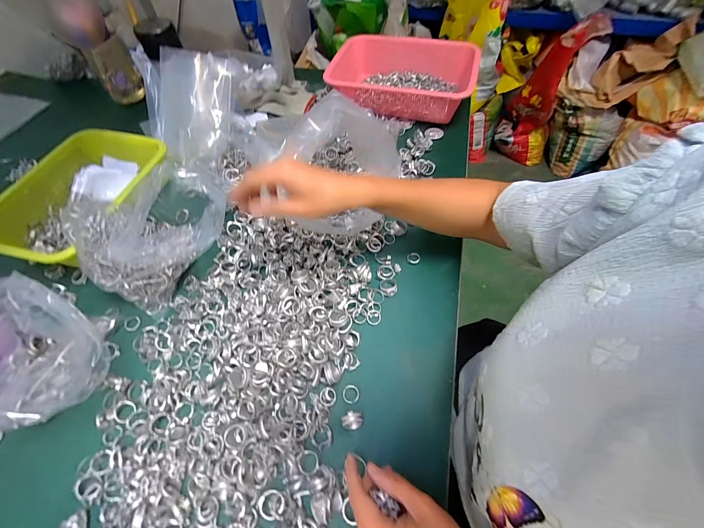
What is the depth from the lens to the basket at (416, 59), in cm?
68.8
